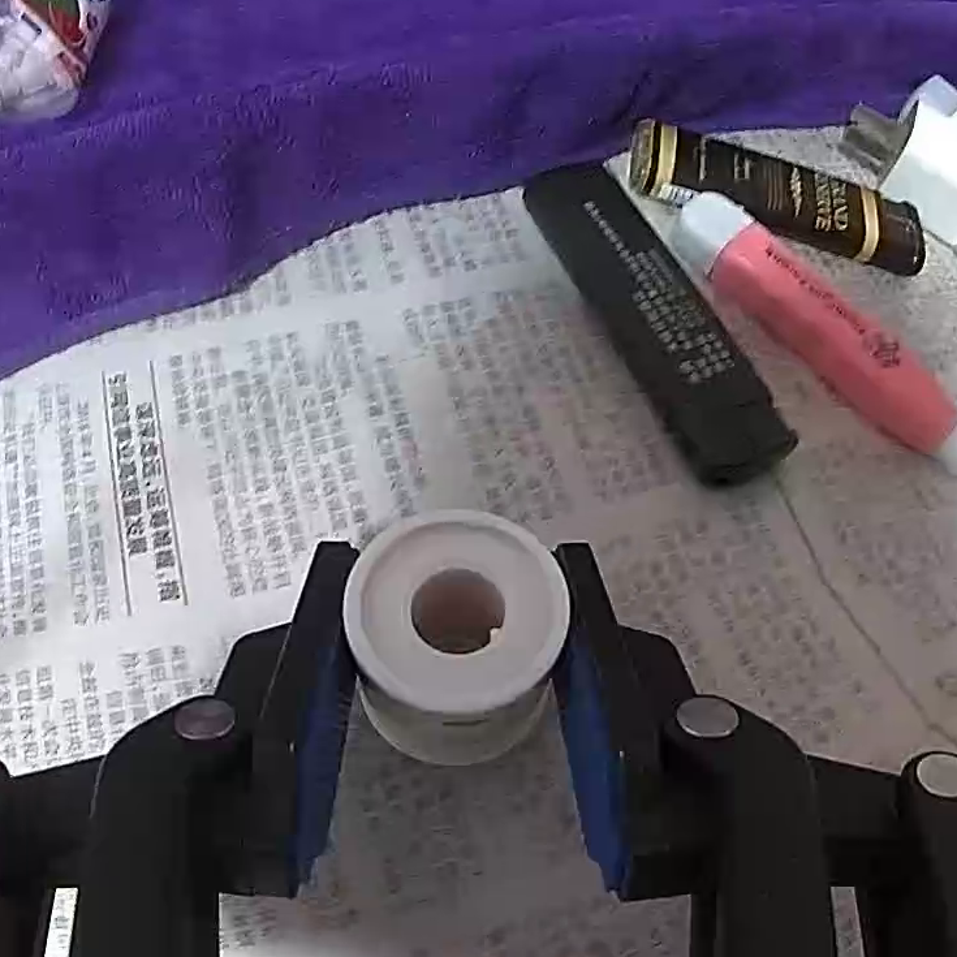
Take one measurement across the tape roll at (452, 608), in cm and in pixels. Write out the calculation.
Real span ≈ 2.6 cm
Opposite edges: (348, 638), (564, 638)
Apparent span = 564 − 348 = 216 px
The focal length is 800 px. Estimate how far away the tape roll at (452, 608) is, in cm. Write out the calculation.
Distance from the camera = focal length × real span ÷ apparent span = 800 × 2.6 ÷ 216 = 9.6 cm
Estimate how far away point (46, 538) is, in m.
0.127
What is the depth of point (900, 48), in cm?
18.9
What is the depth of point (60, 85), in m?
0.169
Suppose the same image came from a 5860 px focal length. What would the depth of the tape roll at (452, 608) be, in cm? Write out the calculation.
Distance from the camera = focal length × real span ÷ apparent span = 5860 × 2.6 ÷ 216 = 70.5 cm
